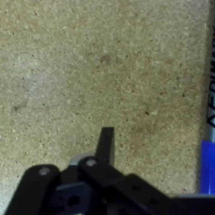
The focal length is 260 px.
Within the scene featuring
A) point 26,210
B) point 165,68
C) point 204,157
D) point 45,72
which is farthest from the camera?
point 45,72

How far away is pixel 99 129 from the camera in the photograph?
198mm

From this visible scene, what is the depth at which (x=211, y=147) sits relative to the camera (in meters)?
0.158

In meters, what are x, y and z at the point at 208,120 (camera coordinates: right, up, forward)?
(0.064, -0.008, 0.160)

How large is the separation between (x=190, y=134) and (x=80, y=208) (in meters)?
0.098

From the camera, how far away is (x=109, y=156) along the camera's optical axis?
12.8 centimetres

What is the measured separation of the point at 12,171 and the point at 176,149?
5.09 inches

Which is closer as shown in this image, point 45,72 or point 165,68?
point 165,68

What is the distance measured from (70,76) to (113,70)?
1.29 inches

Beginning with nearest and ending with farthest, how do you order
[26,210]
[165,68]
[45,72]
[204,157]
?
[26,210], [204,157], [165,68], [45,72]

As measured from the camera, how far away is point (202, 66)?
176 millimetres

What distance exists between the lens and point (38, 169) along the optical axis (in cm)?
11.0

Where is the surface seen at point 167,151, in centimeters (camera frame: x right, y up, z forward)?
(4.4, -3.2, 18.7)

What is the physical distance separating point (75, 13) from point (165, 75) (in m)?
0.079

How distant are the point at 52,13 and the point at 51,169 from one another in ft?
0.424

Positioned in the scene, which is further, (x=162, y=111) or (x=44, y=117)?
(x=44, y=117)

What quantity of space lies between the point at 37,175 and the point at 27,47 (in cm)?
12.6

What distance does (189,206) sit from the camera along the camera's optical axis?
3.34 inches

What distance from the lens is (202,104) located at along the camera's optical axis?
0.179m

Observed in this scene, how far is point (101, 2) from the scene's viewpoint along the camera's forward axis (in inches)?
7.45

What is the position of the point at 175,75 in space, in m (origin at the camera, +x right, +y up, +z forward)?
(0.048, 0.023, 0.181)

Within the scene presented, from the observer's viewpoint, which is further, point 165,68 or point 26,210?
point 165,68

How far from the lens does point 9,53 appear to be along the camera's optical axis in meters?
0.209
